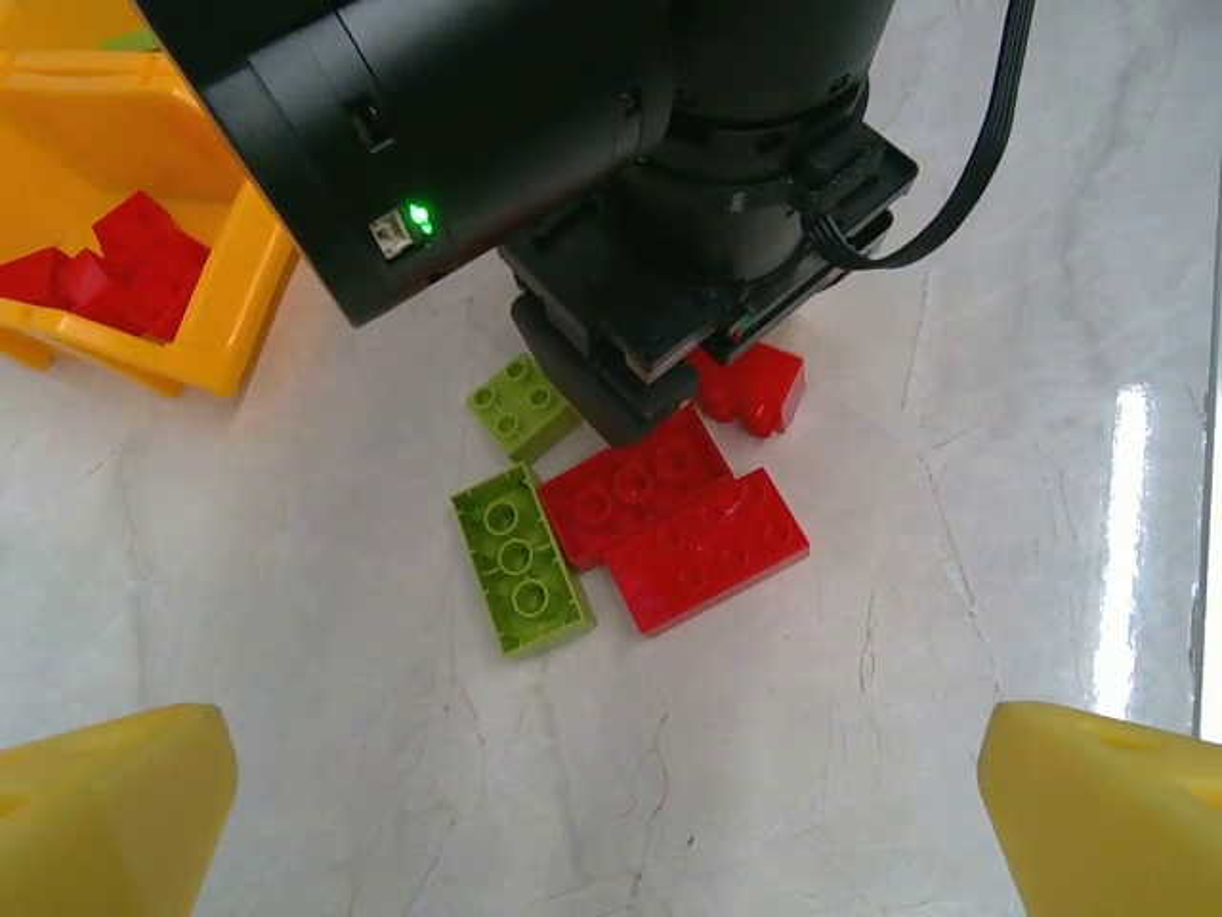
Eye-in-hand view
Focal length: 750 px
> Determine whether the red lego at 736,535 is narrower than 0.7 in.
no
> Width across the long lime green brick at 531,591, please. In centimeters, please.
Somewhere near 3 cm.
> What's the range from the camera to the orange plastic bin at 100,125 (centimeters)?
Roughly 35 cm from the viewpoint.
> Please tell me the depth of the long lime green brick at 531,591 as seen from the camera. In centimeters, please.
Roughly 27 cm.
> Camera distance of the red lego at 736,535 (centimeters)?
It's about 25 cm away.
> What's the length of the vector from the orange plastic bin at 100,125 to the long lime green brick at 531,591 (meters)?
About 0.30 m apart.
